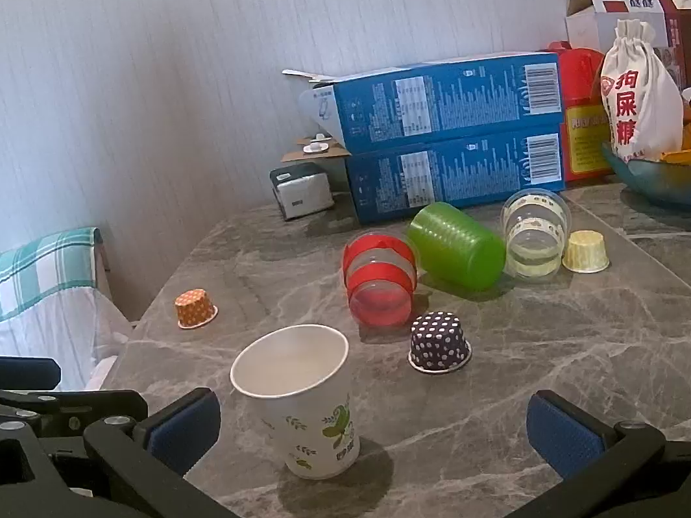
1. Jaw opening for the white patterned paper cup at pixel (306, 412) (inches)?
Approx. 2.1in.
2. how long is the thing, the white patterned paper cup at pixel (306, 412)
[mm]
Approx. 96mm.
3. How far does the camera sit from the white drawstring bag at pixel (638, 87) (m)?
Approx. 0.496m.
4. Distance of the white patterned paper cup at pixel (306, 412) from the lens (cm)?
Approx. 25.2cm.
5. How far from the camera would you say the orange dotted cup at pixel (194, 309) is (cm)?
Approx. 50.4cm.
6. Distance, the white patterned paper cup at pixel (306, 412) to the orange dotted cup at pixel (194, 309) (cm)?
Approx. 30.3cm.
